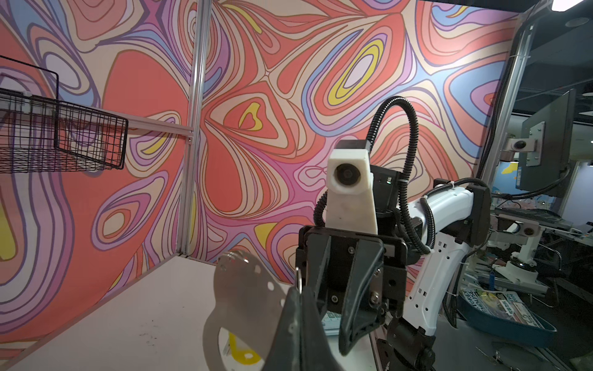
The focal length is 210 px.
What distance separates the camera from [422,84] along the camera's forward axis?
679 mm

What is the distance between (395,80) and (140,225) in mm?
940

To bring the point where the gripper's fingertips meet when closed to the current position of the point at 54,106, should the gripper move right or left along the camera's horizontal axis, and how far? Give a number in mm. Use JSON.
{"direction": "left", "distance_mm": 456}

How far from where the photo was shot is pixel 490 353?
0.599 meters

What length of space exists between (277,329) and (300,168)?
705 mm

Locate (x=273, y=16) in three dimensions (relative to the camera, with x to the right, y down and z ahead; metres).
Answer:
(-0.087, -0.542, 0.725)

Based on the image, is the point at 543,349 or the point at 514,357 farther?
the point at 543,349

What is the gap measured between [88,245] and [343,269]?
66.3cm

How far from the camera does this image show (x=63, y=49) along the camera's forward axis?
422 mm

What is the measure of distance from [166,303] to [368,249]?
2.121ft

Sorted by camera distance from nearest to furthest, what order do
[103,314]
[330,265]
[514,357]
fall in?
[330,265], [103,314], [514,357]

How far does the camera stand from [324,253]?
0.174 metres

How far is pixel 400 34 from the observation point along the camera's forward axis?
0.671 m

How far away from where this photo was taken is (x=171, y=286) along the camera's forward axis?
2.110 ft

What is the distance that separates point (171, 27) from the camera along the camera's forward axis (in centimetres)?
65.6

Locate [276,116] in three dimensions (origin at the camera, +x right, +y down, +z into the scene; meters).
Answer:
(-0.079, -0.226, 0.760)

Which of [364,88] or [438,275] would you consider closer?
[438,275]

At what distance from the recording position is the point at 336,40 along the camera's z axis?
0.700 m

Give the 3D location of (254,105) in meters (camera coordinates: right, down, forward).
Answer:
(-0.162, -0.264, 0.768)

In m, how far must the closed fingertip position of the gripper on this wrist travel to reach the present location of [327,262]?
0.098

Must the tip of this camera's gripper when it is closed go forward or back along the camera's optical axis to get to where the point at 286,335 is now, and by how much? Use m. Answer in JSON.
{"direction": "back", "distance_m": 0.027}

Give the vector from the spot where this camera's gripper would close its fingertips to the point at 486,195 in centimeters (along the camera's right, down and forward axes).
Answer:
(36.5, -2.7, 30.8)

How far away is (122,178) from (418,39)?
0.978 metres

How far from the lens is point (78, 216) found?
19.35 inches

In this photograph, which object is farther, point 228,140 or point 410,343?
point 228,140

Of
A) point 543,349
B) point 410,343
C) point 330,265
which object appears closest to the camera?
point 330,265

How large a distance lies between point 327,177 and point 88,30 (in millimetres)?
639
